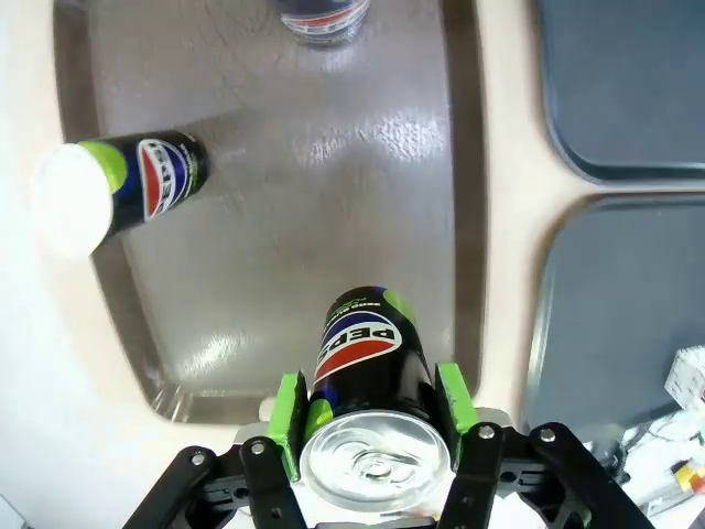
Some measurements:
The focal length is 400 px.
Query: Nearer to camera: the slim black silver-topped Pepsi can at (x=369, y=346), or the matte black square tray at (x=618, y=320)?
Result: the slim black silver-topped Pepsi can
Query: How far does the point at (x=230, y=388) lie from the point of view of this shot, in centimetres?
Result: 33.2 cm
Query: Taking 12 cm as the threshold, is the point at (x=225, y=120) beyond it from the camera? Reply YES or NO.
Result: YES
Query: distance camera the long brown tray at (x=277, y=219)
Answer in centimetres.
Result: 27.1 cm
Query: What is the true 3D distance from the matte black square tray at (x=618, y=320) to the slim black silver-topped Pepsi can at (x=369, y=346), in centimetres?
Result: 28.1 cm
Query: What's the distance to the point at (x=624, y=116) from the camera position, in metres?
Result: 0.235 m
